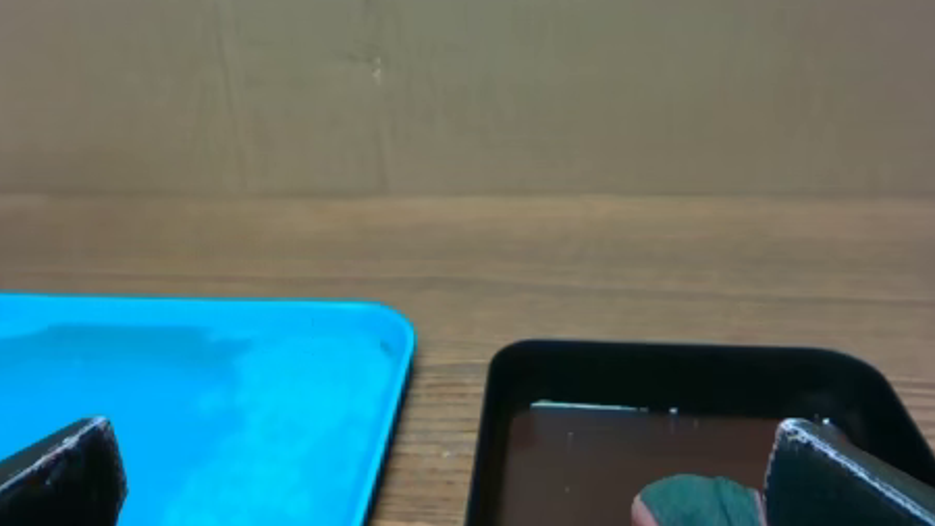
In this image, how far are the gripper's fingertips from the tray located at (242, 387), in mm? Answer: 339
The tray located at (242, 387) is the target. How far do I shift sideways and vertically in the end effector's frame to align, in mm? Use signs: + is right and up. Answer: (-121, -195)
